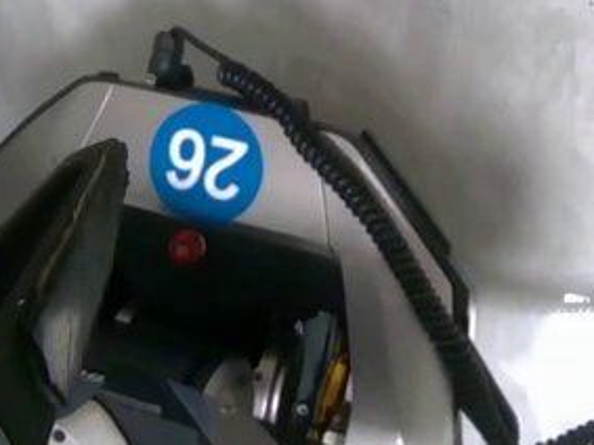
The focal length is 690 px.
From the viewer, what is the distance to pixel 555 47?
2.266 ft

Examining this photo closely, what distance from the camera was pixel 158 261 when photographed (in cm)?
58.9

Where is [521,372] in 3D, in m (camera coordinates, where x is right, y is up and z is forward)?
(0.259, -0.172, 0.789)

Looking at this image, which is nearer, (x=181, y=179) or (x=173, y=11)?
(x=181, y=179)

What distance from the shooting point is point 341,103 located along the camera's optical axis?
2.504ft

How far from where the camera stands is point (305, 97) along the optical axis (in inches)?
30.58

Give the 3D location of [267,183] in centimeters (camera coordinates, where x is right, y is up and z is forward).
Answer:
(-2.3, 3.2, 54.7)

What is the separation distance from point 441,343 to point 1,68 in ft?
2.219

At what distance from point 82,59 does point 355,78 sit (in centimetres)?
34.8

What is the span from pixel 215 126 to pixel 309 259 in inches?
5.10

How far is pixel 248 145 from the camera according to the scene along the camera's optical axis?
54.6cm

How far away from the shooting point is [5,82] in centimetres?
89.6

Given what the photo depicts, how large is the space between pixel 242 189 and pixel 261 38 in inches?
11.23

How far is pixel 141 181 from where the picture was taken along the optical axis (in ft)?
1.888

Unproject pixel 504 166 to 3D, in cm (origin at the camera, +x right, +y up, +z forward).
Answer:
(22.7, 6.1, 73.6)

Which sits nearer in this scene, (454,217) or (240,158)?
(240,158)

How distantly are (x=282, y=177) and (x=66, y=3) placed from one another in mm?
469

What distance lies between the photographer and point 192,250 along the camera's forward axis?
0.575 meters

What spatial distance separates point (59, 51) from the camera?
0.867 meters

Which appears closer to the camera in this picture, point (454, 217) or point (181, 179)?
point (181, 179)

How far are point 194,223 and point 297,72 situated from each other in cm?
27.2
